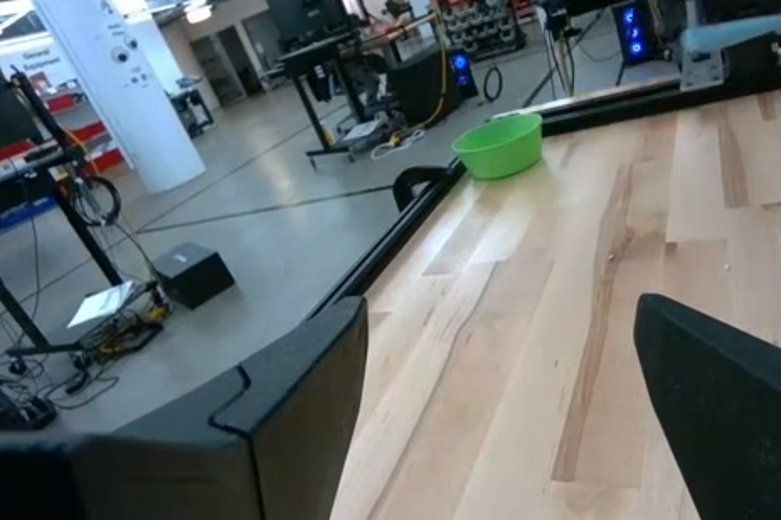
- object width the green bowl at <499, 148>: 10.8 cm
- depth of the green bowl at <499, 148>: 68.3 cm
